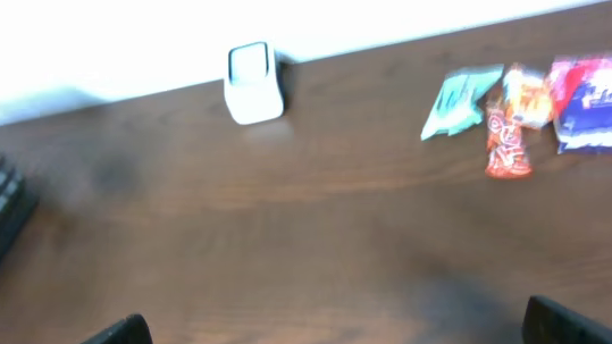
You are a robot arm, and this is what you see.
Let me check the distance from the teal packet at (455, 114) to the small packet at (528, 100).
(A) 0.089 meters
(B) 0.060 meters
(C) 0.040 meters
A
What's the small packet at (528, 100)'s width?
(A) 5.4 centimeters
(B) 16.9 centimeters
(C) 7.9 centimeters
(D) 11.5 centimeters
A
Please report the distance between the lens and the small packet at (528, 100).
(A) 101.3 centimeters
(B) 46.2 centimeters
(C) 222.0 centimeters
B
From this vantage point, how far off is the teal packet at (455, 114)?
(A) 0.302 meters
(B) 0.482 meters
B
